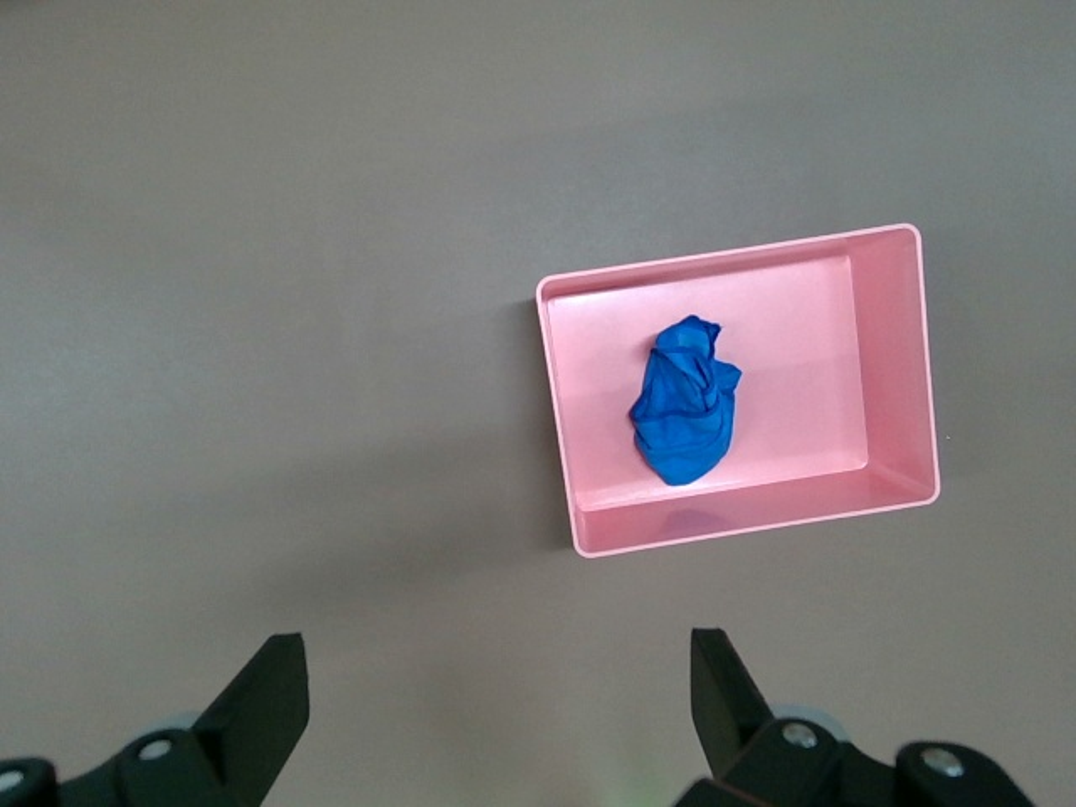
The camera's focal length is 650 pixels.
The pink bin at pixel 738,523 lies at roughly 58 cm from the camera.
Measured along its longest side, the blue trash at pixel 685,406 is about 16 cm.
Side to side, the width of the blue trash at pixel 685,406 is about 9 cm.
